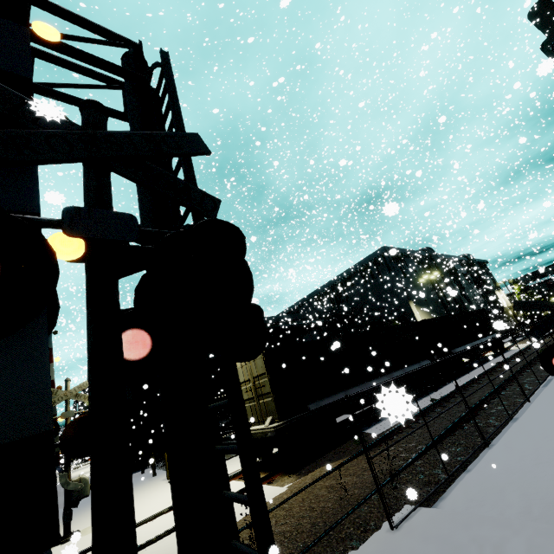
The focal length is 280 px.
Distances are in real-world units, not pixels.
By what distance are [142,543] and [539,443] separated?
9.86m

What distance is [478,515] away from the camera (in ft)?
13.8

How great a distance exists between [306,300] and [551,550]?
45.0 meters

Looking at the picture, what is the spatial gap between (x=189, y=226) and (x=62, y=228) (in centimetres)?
223

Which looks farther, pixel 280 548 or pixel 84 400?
pixel 84 400

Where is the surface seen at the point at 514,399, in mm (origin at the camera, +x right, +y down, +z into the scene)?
(8437, 4349, 9836)

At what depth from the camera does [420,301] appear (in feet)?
122

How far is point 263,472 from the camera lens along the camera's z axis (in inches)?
410

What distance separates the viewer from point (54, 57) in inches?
188

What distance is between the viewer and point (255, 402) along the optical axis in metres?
11.2

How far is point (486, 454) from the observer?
21.3 feet

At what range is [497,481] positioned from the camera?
5.29 m

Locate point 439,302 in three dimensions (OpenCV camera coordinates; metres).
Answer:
(23.66, 3.72, 40.38)

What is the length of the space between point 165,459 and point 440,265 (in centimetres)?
4321

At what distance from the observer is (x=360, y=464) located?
775 cm

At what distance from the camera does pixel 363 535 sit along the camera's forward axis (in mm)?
4547

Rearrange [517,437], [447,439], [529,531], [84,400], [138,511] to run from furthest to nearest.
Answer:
1. [84,400]
2. [138,511]
3. [447,439]
4. [517,437]
5. [529,531]

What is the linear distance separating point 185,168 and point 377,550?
21.0 feet

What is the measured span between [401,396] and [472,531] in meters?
4.57

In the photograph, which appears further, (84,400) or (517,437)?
(84,400)

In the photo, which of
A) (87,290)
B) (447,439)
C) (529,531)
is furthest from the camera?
(447,439)

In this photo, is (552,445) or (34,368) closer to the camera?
(34,368)

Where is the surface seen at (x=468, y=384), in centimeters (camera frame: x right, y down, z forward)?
(985, 554, 1423)
